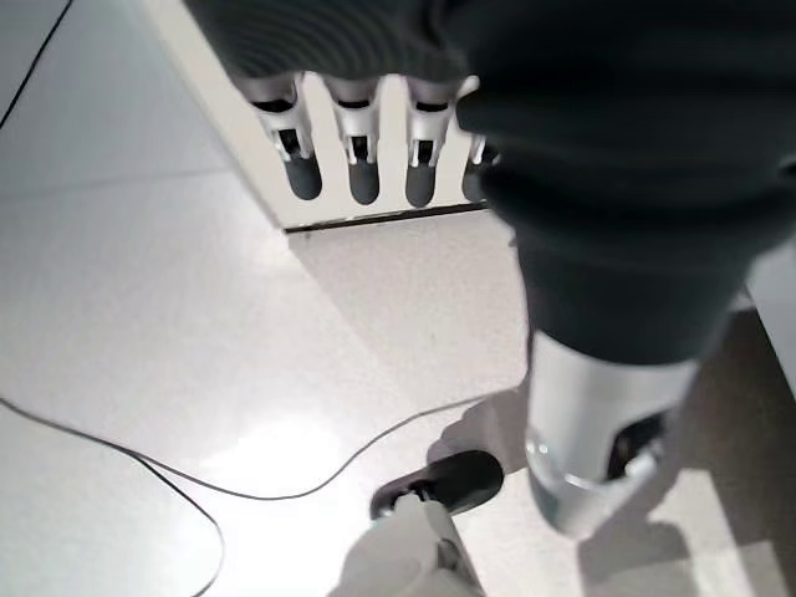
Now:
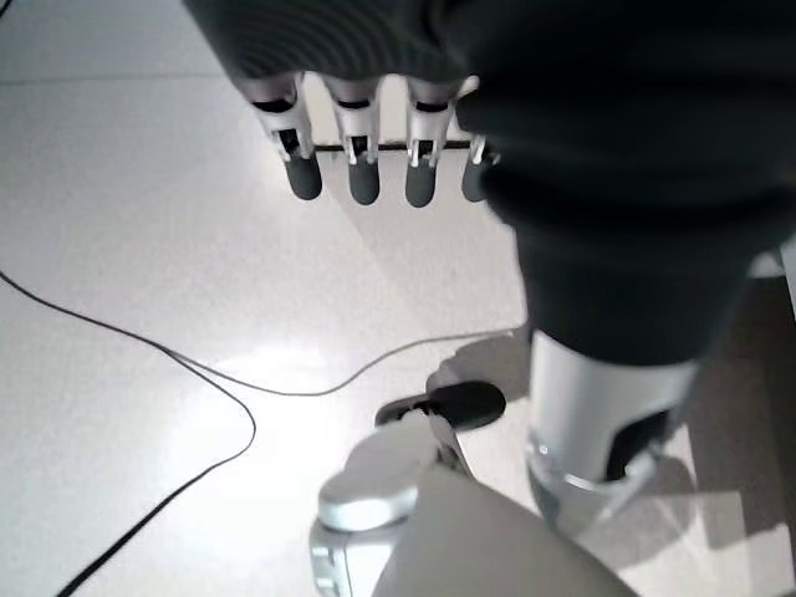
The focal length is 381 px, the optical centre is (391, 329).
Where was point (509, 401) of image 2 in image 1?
[507, 471]
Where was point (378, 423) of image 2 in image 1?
[372, 514]
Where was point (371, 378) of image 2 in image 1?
[360, 459]
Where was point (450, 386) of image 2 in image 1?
[444, 459]
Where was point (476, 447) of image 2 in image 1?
[478, 526]
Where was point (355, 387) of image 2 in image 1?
[344, 471]
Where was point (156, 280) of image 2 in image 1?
[137, 379]
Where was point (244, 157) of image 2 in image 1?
[221, 249]
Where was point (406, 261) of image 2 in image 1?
[385, 332]
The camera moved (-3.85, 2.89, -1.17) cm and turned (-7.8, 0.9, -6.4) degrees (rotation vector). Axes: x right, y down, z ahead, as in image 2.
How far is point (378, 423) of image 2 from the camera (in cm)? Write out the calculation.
Match in image 1: (372, 514)
Lens distortion: small
Corrected for the turn = (372, 514) rotated by (7.8, -0.9, 6.4) degrees = (351, 450)
Disparity in x = 351 - 378 = -27 px
Pixels from centre = 351 - 391 = -40 px
Depth = (focal length * move right - pixels from centre * move ahead) / disparity = (381 * (-3.85) - (-40) * (-1.17)) / (-27) = (-1466.85 - 46.8) / (-27) = -1513.65 / (-27) = 56.1 cm
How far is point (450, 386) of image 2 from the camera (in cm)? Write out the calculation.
Match in image 1: (444, 459)
Lens distortion: small
Corrected for the turn = (444, 459) rotated by (7.8, -0.9, 6.4) degrees = (425, 408)
Disparity in x = 425 - 450 = -25 px
Pixels from centre = 425 - 391 = 34 px
Depth = (focal length * move right - pixels from centre * move ahead) / disparity = (381 * (-3.85) - 34 * (-1.17)) / (-25) = (-1466.85 - (-39.78)) / (-25) = -1427.07 / (-25) = 57.1 cm
